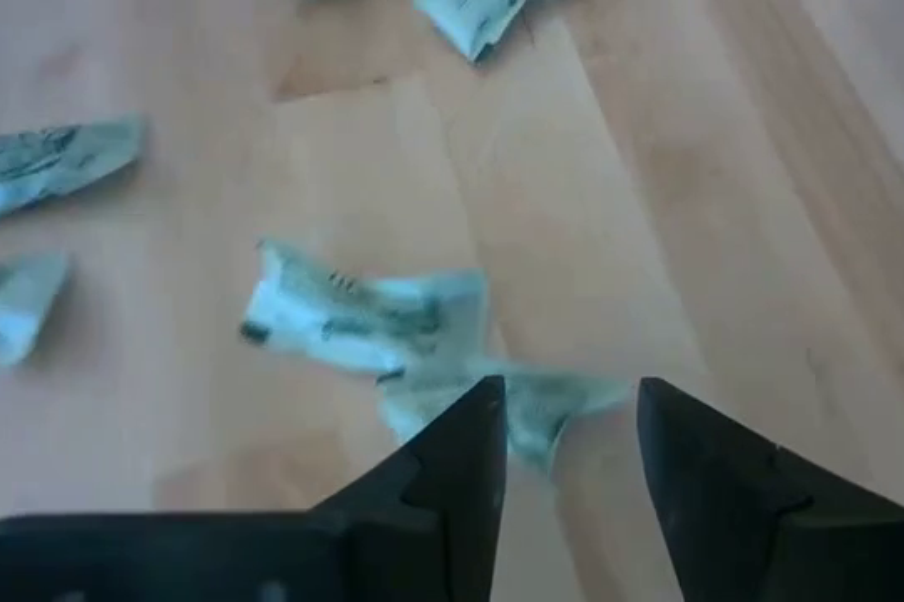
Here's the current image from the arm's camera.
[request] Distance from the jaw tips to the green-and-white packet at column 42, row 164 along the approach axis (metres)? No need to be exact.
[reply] 0.04 m.
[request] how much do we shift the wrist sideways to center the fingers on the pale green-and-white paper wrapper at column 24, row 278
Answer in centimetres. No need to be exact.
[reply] 13 cm left.
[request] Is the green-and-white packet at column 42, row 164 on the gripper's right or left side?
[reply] Left.
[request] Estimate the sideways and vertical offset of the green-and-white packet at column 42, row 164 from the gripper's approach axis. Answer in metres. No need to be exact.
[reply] 0.13 m left and 0.04 m up.
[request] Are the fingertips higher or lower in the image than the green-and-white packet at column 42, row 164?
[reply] Lower.
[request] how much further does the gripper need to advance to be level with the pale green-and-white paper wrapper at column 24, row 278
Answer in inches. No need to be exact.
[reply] 1 in.
